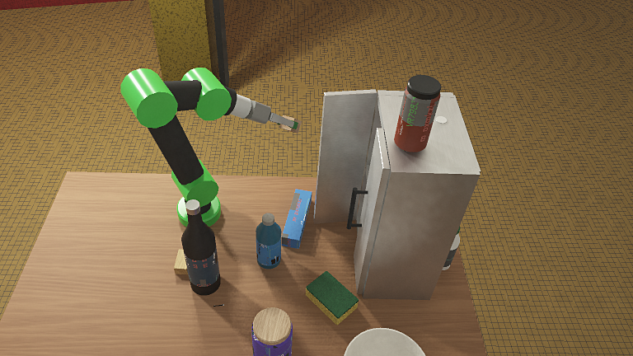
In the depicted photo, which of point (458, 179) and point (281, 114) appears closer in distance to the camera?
point (458, 179)

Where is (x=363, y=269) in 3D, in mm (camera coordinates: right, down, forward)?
(112, 216, 1238)

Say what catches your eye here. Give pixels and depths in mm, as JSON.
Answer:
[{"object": "bottle", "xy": [200, 252], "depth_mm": 1164}, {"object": "block", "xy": [180, 264], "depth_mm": 1321}, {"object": "sponge", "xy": [331, 297], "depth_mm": 1267}]

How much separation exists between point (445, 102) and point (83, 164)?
2.010 metres

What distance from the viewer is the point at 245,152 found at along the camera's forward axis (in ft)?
8.771

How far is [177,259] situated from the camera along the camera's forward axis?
1.329 m

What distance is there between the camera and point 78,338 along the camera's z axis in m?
1.193

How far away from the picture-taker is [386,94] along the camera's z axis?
1161mm

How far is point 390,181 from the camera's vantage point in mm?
1008

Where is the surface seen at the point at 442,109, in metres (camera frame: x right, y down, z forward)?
(0.273, -0.150, 1.135)

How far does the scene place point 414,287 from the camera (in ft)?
4.196

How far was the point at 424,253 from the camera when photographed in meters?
1.179

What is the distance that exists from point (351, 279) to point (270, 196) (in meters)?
0.358

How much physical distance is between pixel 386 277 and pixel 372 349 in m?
0.169

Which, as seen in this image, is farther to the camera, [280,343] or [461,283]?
[461,283]

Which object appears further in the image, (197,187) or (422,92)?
(197,187)

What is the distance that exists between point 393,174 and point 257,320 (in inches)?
16.52

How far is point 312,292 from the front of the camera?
50.13 inches
